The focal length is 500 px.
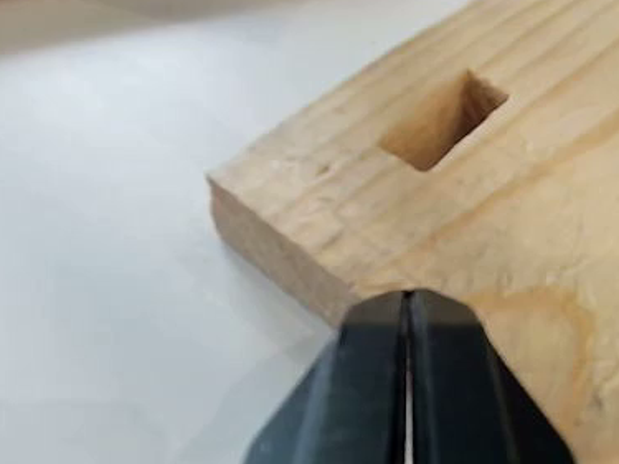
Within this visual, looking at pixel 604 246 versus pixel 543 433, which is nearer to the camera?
pixel 543 433

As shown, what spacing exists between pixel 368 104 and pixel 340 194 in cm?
3.1

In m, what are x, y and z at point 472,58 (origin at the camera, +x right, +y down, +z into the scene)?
(0.047, -0.050, 0.145)

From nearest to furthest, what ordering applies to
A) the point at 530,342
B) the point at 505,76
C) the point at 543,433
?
the point at 543,433
the point at 530,342
the point at 505,76

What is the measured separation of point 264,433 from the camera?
66mm

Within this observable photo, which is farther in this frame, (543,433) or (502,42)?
(502,42)

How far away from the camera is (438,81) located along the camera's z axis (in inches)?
5.51

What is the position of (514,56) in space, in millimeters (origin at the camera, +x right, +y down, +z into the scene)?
(59, -51, 144)

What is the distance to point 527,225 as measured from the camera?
111mm

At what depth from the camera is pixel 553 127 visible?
129mm

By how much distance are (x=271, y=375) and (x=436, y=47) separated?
103mm

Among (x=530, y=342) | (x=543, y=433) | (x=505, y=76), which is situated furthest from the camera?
(x=505, y=76)

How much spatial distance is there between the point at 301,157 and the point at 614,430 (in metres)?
0.091

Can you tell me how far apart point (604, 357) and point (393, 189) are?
0.060 m

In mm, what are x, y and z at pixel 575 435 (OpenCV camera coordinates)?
(49, 38, 83)

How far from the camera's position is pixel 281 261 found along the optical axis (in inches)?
4.89

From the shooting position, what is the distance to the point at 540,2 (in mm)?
160

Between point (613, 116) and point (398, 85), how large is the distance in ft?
0.196

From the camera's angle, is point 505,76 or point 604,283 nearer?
point 604,283

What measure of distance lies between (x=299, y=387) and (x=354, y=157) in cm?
7.1

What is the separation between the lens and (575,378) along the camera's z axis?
89 mm

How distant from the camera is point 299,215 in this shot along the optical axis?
117 millimetres

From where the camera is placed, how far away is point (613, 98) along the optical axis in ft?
0.443
